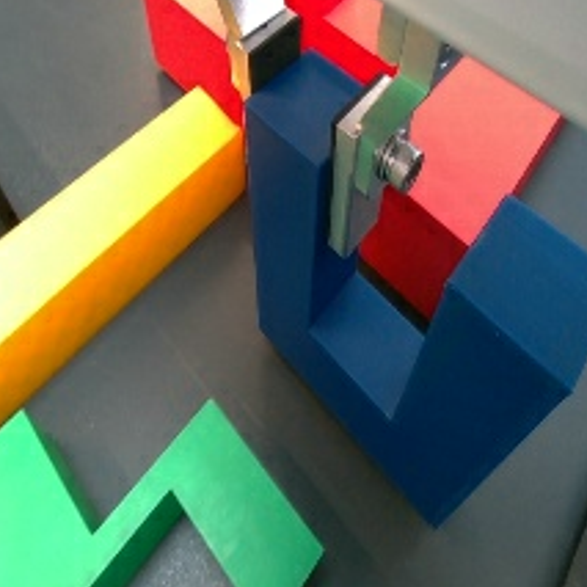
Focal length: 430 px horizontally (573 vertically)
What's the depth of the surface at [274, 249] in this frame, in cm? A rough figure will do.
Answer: 17 centimeters
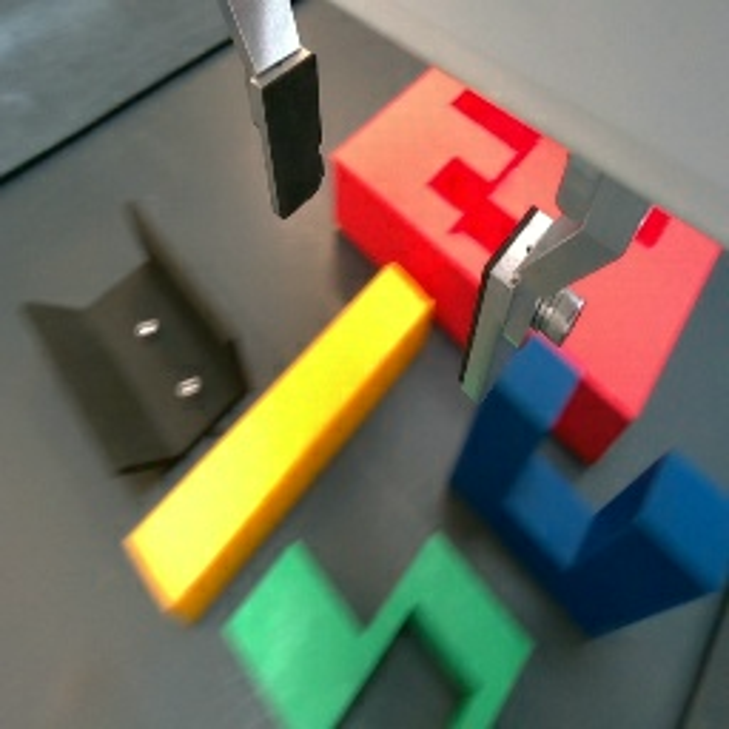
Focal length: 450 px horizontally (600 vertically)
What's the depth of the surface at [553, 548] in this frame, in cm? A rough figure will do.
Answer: 23 centimeters
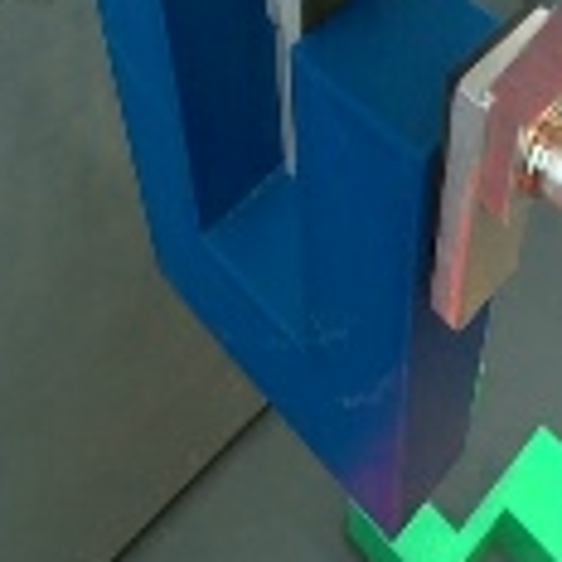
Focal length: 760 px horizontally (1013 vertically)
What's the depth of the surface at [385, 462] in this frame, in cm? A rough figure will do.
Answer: 19 centimeters
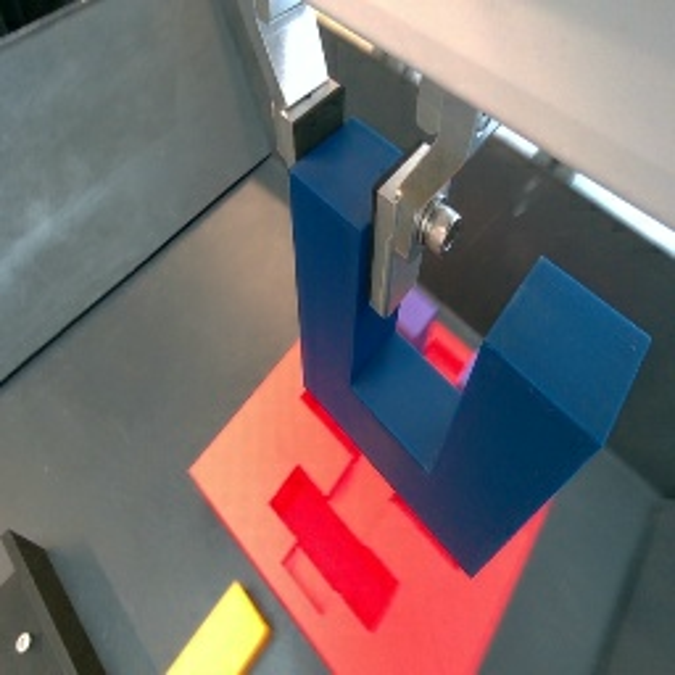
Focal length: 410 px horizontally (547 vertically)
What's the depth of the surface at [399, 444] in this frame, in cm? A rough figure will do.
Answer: 18 centimeters
